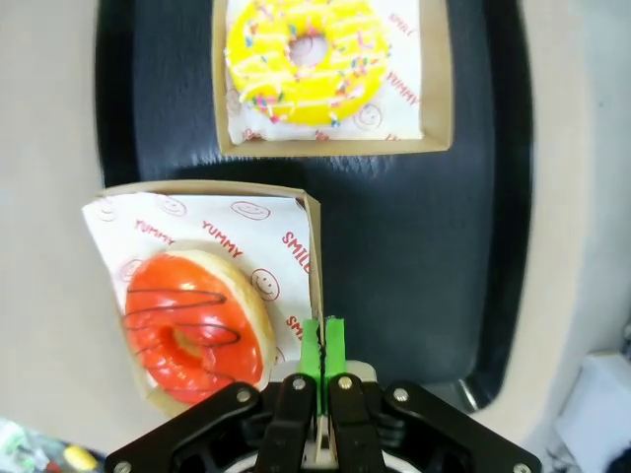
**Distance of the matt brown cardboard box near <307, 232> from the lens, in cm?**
about 15.6 cm

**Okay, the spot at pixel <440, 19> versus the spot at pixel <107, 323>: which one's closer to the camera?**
the spot at pixel <440, 19>

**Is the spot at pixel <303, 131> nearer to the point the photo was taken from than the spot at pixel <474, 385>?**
yes

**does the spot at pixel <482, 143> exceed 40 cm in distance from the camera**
no

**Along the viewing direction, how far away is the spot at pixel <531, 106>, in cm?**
about 19.0 cm

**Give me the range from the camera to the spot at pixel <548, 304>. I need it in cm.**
about 25.9 cm

